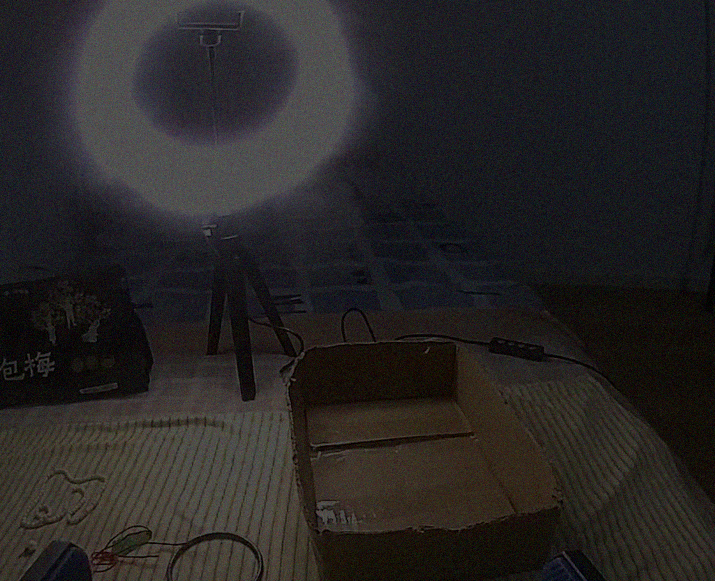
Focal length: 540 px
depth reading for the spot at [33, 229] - 107 cm
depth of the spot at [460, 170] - 187 cm
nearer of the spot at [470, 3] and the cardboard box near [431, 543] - the cardboard box near [431, 543]
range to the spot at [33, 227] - 107 cm
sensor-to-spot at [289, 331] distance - 74 cm
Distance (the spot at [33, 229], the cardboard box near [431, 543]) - 114 cm
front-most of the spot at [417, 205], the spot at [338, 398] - the spot at [338, 398]
